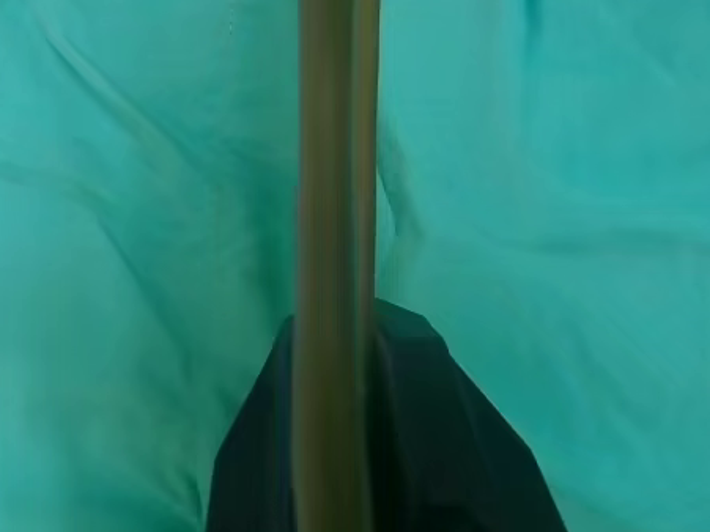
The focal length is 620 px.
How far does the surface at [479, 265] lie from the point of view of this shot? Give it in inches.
4.4 in
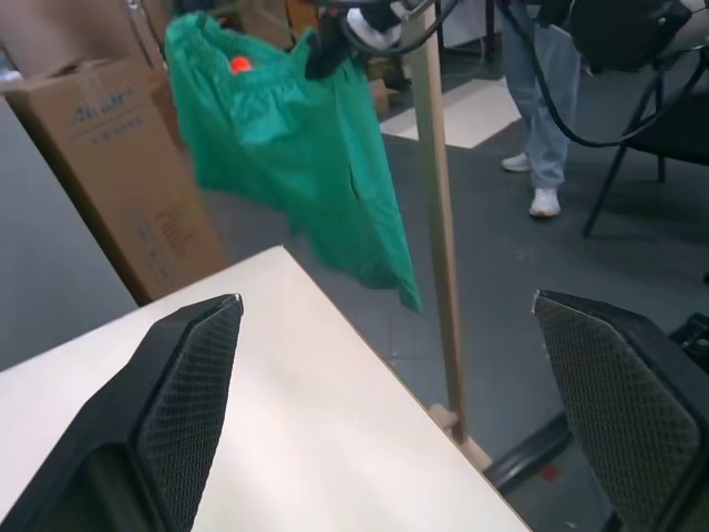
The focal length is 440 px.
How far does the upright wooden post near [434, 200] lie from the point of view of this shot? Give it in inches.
28.6 in
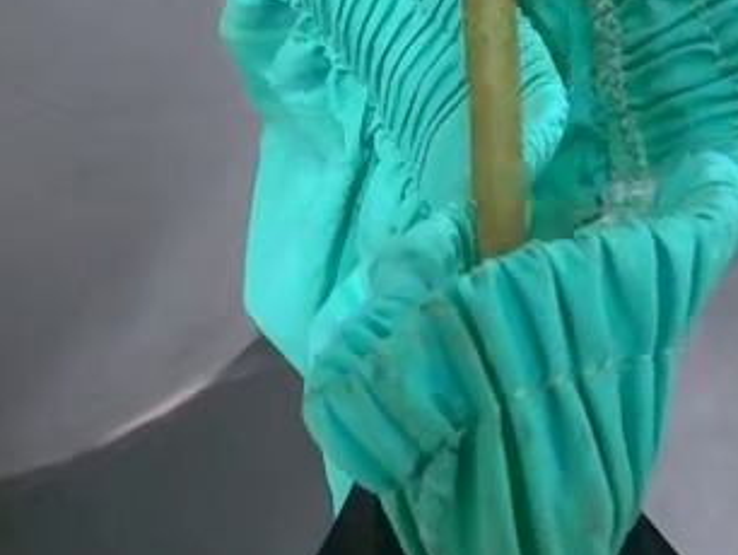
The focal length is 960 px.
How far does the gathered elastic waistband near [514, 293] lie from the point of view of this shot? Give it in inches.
2.4 in
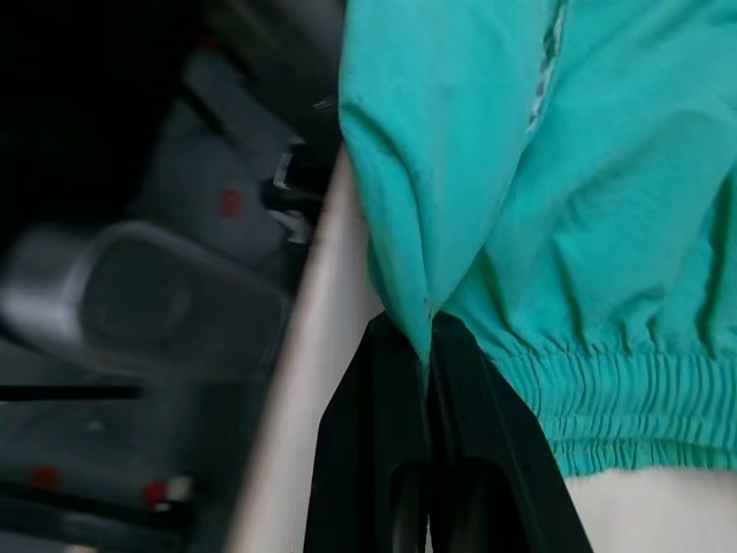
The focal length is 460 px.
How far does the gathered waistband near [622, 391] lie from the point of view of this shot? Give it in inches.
4.2 in
